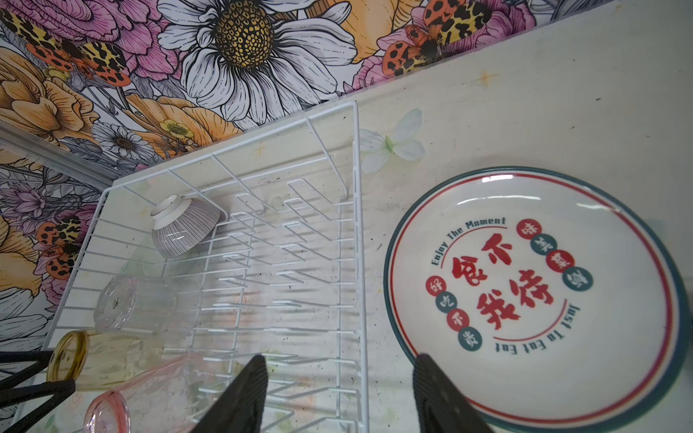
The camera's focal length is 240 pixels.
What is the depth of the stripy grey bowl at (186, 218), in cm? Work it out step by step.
Actual size: about 8.6 cm
Opposite edges: (164, 199), (198, 242)
Size in pixels = sqrt((198 - 164)^2 + (242 - 199)^2) = 55 px
Distance from the camera = focal length * actual size / size in pixels = 240 * 8.6 / 55 = 37.5 cm
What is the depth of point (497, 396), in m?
0.19
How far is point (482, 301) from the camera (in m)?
0.21
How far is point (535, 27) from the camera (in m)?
0.34
